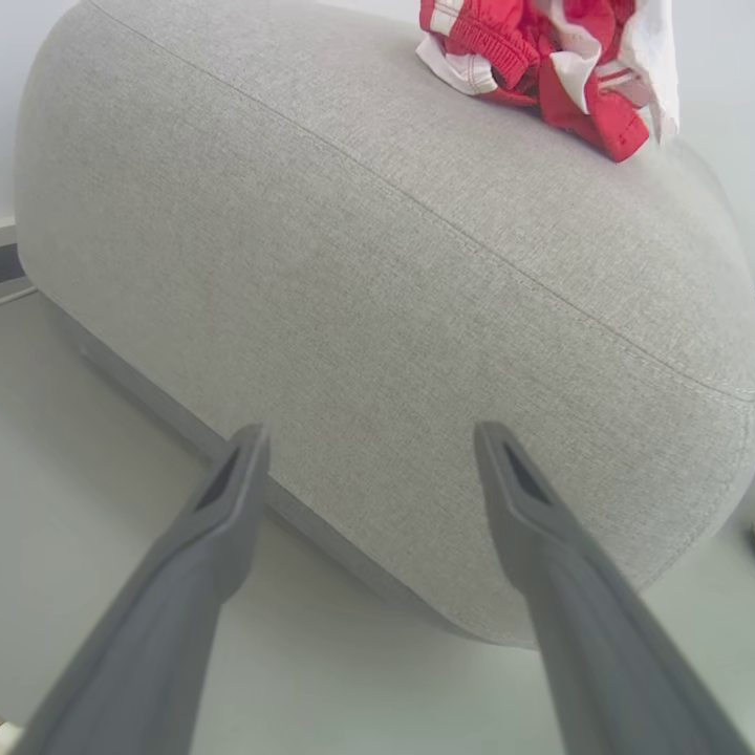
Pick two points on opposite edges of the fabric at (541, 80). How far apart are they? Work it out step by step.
Physical size ~ 15.9 cm
Edges: (443, 80), (676, 80)
Size in pixels = 676 - 443 = 233 px
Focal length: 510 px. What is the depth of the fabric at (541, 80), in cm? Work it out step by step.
Depth = focal length * physical size / size in pixels = 510 * 15.9 / 233 = 34.8 cm
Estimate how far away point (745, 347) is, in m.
0.285
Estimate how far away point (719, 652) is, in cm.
57.0
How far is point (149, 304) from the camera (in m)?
0.359
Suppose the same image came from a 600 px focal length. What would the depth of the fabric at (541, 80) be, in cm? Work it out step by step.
Depth = focal length * physical size / size in pixels = 600 * 15.9 / 233 = 40.9 cm
